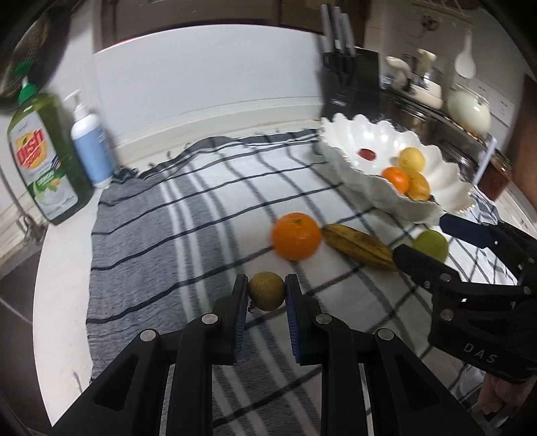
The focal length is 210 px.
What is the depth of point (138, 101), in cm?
28.0
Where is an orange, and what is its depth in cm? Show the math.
Position in the image: (295, 233)
Opposite edges: (273, 245), (318, 227)
Size in pixels = sqrt((318 - 273)^2 + (245 - 227)^2) = 48 px
True size ≈ 4.5 cm
Depth = focal length * true size / size in pixels = 210 * 4.5 / 48 = 19.7 cm
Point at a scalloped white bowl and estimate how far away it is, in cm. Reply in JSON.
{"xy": [344, 137], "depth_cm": 33.9}
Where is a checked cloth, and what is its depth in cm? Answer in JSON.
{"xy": [176, 230], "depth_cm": 22.4}
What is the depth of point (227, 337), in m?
0.07
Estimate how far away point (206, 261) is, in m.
0.20
